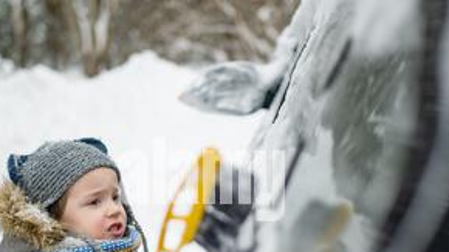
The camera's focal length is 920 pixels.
The gray knit hat sits 1.62 m from the camera.
The image puts the fur-trimmed hood at (31, 231) at a depth of 1.57 m.
From where the picture was taken, pixel (341, 67) is about 1.23 m away.
From the viewpoint of this photo, pixel (321, 246) is 1.19 m away.
The camera's distance to pixel (274, 170) comes out to 1.24 m.
The camera's distance to pixel (361, 16) comes out to 1.22 m.
